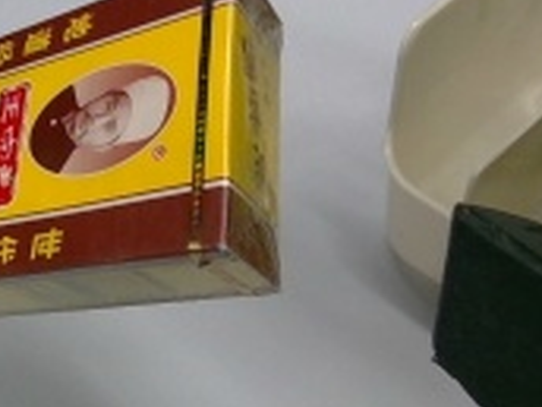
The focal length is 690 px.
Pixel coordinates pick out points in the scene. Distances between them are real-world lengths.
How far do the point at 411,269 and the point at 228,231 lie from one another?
0.183 m

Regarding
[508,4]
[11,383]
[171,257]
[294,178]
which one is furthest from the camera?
[294,178]

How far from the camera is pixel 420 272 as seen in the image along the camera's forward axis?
10.78 inches

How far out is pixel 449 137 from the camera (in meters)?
0.294

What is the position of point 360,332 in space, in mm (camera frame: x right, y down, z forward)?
(31, 47, 259)

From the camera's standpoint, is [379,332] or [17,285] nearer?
[17,285]

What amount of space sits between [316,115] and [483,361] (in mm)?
244

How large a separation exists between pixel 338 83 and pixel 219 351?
155 millimetres

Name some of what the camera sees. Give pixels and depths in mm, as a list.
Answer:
- box (67, 153): 123 mm
- basket (496, 58): 289 mm

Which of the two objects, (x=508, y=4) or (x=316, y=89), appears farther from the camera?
(x=316, y=89)

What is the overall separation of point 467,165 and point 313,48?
105 millimetres

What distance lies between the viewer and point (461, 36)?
0.835 ft

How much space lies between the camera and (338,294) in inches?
10.61

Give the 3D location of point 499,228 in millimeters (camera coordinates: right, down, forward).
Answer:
(28, 3, 94)

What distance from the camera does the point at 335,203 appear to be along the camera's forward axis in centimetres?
29.8

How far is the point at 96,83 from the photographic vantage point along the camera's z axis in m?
0.127

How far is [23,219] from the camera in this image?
122 millimetres

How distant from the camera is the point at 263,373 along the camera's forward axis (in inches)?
9.75
